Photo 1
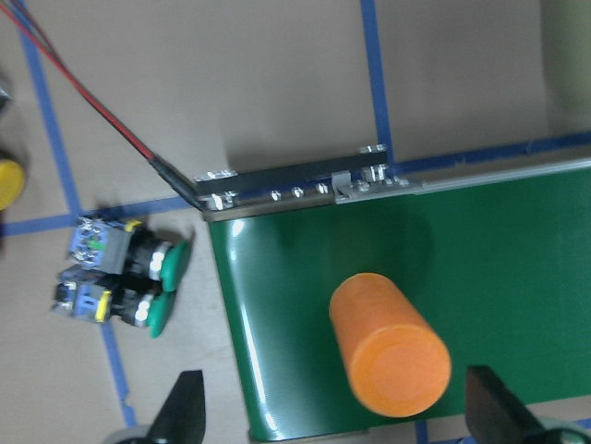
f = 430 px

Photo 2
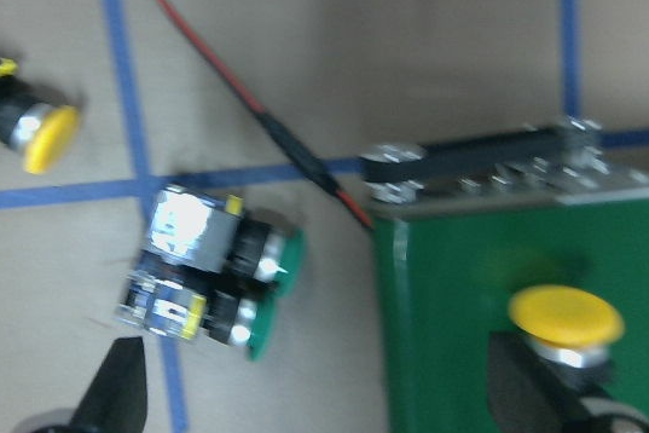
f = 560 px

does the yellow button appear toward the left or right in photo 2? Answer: right
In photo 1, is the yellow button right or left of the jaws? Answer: left
